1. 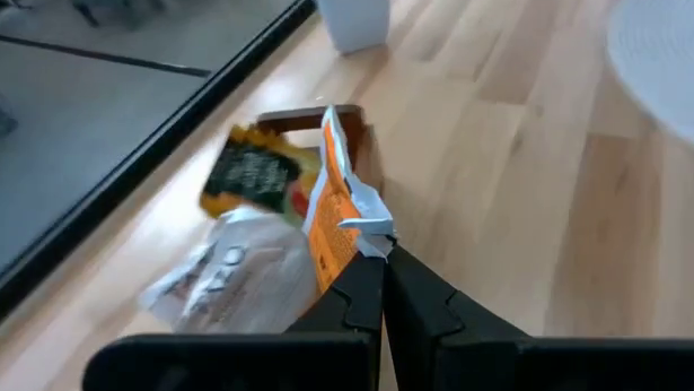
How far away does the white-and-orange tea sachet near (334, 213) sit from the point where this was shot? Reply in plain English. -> 4.8 in, roughly.
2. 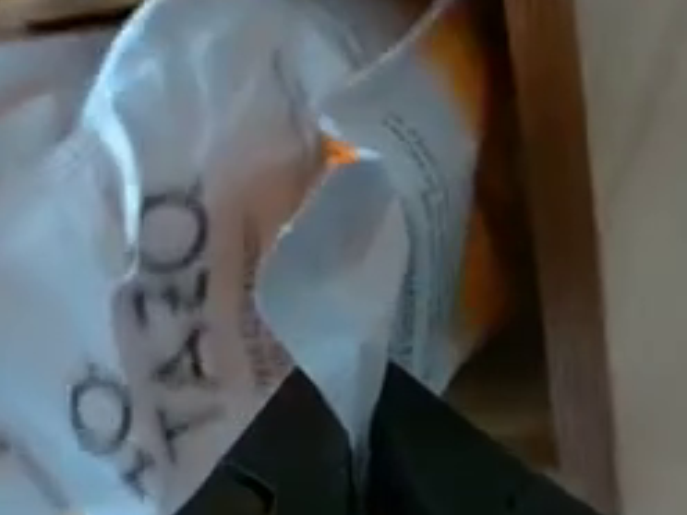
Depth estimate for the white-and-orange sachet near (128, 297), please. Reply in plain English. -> It's roughly 4.1 in from the lens.
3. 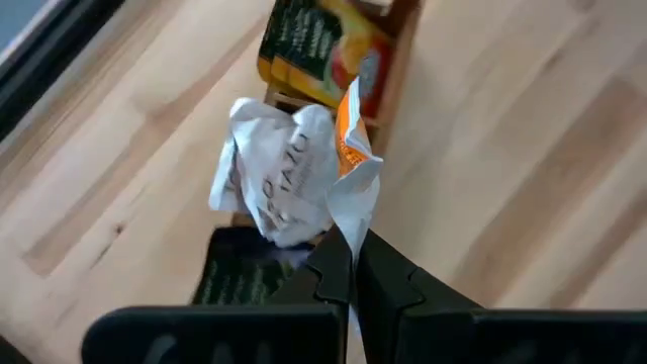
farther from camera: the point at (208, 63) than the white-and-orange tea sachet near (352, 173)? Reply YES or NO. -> YES
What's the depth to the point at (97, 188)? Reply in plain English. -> Around 9.7 in.
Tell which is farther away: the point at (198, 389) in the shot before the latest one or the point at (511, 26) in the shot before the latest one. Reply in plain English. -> The point at (511, 26) in the shot before the latest one is further.
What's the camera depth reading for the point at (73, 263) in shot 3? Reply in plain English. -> The depth is 9.6 in.
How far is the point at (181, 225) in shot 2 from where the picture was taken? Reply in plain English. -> Around 4.1 in.
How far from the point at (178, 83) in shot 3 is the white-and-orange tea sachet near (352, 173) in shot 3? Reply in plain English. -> About 8.2 in.
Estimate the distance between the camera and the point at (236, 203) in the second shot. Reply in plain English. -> Looks like 4.2 in.
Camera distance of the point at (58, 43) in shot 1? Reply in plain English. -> That's 128.0 in.
